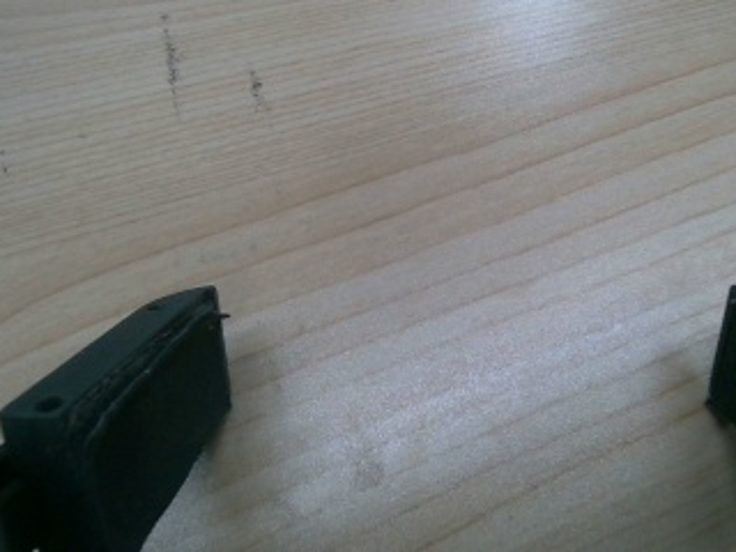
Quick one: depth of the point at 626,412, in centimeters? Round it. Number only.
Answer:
9
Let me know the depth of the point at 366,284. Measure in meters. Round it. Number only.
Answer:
0.11
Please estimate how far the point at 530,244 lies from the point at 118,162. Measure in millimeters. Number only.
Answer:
100
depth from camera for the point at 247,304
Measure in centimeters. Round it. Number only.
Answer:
11
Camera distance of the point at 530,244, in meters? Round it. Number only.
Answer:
0.11
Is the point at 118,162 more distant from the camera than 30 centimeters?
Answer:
no
